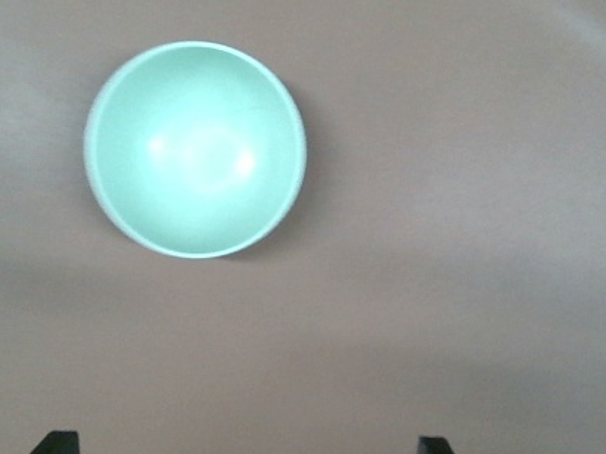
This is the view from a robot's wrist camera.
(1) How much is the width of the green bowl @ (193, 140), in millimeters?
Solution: 138 millimetres
